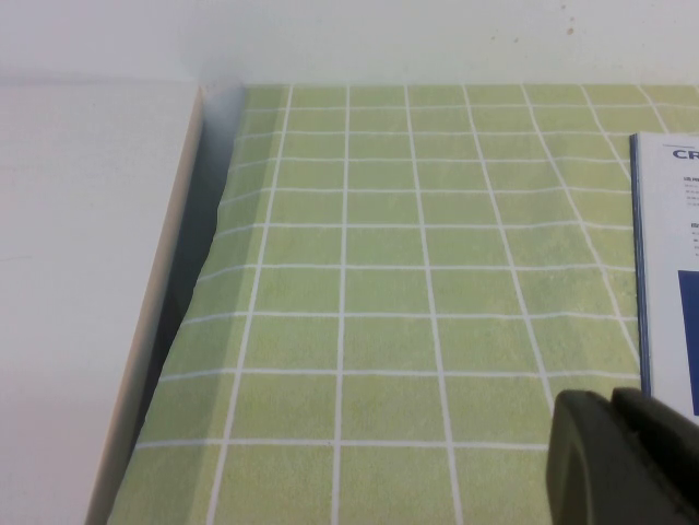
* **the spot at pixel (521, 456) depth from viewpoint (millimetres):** 300
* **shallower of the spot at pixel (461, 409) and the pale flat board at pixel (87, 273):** spot at pixel (461, 409)
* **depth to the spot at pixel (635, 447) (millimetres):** 89
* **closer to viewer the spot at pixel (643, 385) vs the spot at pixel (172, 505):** spot at pixel (172, 505)
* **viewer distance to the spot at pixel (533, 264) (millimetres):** 409
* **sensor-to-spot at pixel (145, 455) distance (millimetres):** 299
